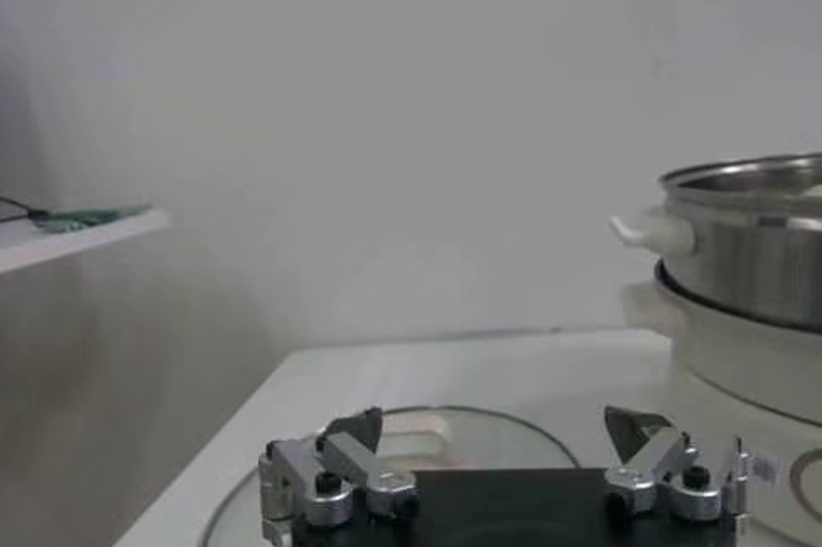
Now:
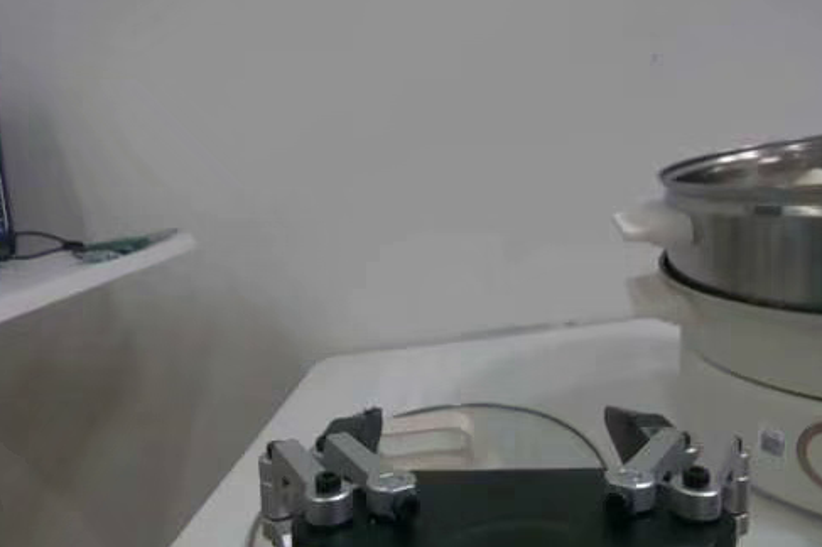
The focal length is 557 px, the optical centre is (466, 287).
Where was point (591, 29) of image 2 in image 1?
[596, 29]
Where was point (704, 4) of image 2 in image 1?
[713, 11]
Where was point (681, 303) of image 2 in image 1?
[676, 314]
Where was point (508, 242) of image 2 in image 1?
[497, 242]
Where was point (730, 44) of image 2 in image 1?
[736, 55]
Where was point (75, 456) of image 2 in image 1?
[28, 437]
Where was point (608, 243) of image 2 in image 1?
[599, 250]
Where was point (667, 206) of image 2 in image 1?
[667, 213]
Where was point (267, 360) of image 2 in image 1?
[239, 348]
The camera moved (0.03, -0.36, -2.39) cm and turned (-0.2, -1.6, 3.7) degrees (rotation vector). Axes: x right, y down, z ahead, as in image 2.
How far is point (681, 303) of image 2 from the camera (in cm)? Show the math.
Match in image 1: (676, 314)
Lens distortion: small
Corrected for the turn = (676, 314) rotated by (0.2, 1.6, -3.7) degrees = (695, 298)
Shift in x = 695 − 681 = 14 px
Pixels from centre = 695 − 466 = 229 px
Depth = (focal length × move right − pixels from centre × move ahead) / shift = (557 × 0.03 − 229 × (-2.39)) / 14 = (16.71 − (-547.31)) / 14 = 564.02 / 14 = 40.3 cm
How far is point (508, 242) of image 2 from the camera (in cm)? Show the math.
Match in image 1: (497, 242)
Lens distortion: small
Corrected for the turn = (497, 242) rotated by (0.2, 1.6, -3.7) degrees = (510, 238)
Shift in y = 238 − 242 = -4 px, too small to triangulate
Depth by eye ≈ 73.4 cm
